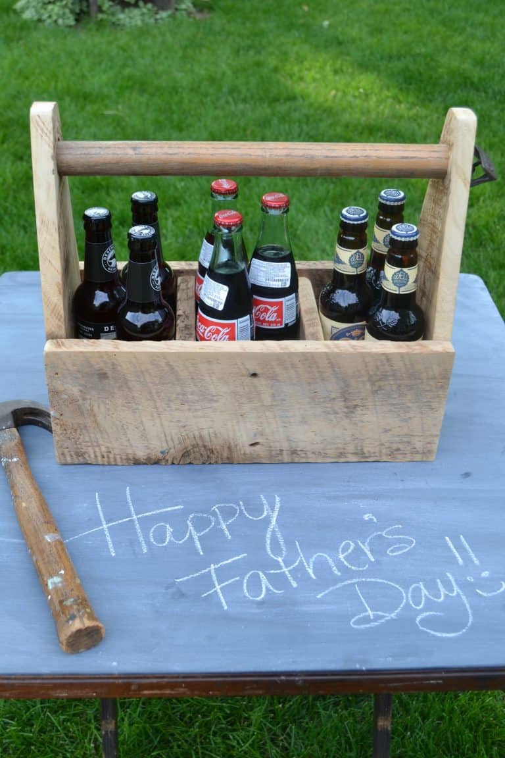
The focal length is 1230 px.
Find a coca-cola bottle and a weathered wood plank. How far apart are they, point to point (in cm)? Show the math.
Coca-cola bottle: at (275, 274), depth ~ 131.4 cm
Weathered wood plank: at (245, 400), depth ~ 123.5 cm
Offset in the image plane ~ 13.7 cm
Depth offset = 131.4 - 123.5 = 7.9 cm
Total distance = sqrt(offset in the image plane**2 + depth offset**2) = sqrt(13.7**2 + 7.9**2) = 15.8 cm
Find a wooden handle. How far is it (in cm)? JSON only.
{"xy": [250, 158], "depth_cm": 123.4}
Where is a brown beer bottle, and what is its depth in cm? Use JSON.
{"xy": [98, 280], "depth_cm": 131.4}
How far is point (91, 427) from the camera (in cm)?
124.0
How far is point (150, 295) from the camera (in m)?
1.278
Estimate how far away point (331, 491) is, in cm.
123.4
